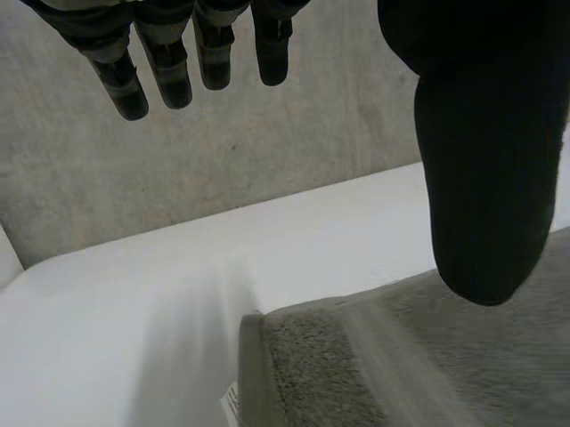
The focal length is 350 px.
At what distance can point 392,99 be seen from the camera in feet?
1.979

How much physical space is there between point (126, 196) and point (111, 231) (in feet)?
0.210

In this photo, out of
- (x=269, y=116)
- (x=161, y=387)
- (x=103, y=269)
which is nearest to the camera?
(x=161, y=387)

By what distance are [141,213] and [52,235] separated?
0.445 ft

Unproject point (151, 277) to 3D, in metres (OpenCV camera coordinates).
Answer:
(-0.159, 0.072, 0.415)

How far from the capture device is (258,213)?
0.550 meters

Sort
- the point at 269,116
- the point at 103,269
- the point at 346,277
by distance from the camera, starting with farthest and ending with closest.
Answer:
the point at 269,116, the point at 103,269, the point at 346,277

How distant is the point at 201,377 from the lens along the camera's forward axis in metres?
0.255

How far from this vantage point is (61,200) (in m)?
0.525

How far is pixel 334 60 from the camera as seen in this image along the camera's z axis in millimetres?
560

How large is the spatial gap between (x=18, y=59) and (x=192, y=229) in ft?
1.058

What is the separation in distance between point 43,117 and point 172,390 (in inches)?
17.43

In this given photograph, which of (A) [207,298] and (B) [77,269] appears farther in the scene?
(B) [77,269]

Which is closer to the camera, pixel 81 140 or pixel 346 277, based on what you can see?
pixel 346 277

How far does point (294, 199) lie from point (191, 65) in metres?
0.258

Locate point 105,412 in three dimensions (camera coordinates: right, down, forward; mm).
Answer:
(-124, 135, 237)

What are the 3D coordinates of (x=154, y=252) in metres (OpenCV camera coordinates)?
(-0.183, 0.050, 0.485)

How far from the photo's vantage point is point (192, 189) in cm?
56.7

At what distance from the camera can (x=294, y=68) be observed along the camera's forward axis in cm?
54.9

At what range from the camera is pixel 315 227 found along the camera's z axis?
46.6 centimetres

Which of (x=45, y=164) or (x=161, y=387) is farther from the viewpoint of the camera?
(x=45, y=164)

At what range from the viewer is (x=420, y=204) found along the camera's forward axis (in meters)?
0.478

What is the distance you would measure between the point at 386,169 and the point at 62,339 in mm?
544
